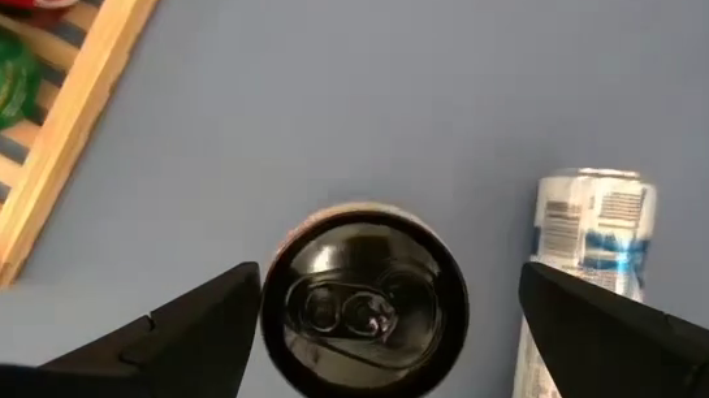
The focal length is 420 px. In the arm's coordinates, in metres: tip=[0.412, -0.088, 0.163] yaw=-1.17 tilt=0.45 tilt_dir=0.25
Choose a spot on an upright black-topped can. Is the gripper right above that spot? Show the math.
Upright black-topped can: pixel (362, 303)
Spot straight below the gripper: (388, 280)
Gap right in the image ≈ -0.007 m
Gap up in the image ≈ -0.006 m
Image right, in the arm's axes = (cos(yaw), sin(yaw)) = (cos(-1.17), sin(-1.17)) = (0.390, -0.921)
Image up, in the arm's axes = (-sin(yaw), cos(yaw)) = (0.921, 0.390)
Move = gap right · image right + gap up · image up = -0.007 · (0.390, -0.921) + (-0.006) · (0.921, 0.390) = (-0.008, 0.004) m
New position = tip + move = (0.412, -0.088) + (-0.008, 0.004) = (0.404, -0.084) m
Length of the move = √((-0.008)² + 0.004²) = 0.009 m
Lined up (within 0.02 m)? 0.009 < 0.02, so yes
